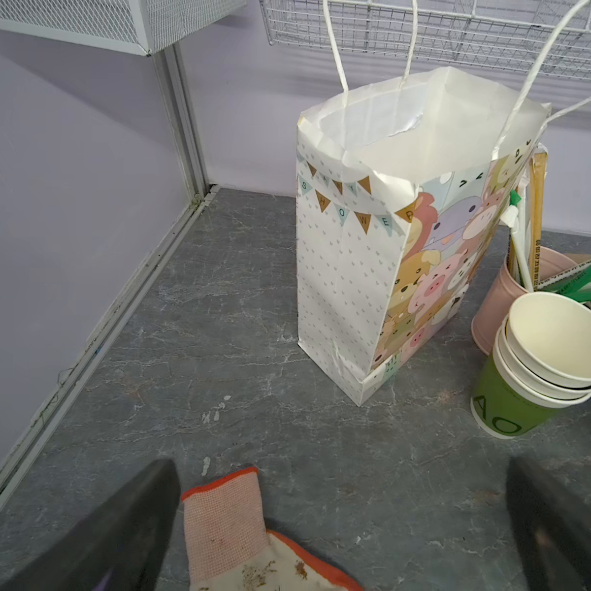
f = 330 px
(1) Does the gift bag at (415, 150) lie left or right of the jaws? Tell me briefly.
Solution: Right, judging by the image.
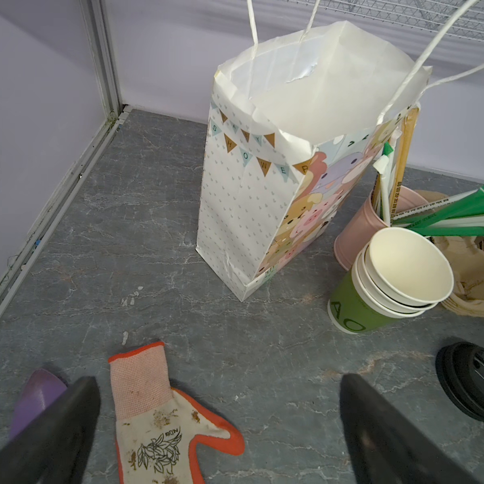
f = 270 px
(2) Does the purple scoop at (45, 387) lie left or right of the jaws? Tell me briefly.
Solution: Left, judging by the image.
